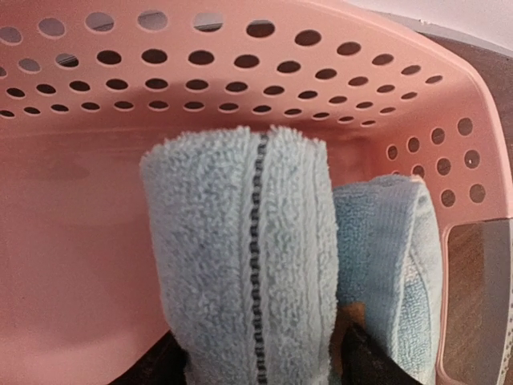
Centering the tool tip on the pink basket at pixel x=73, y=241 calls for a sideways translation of 9 cm to the left.
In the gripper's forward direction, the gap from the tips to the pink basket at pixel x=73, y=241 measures 2 cm.
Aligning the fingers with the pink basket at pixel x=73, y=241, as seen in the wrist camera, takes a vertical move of 3 cm up.
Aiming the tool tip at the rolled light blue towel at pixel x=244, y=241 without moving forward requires 1 cm to the left and 5 cm up.
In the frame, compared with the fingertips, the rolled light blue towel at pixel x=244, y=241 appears higher.
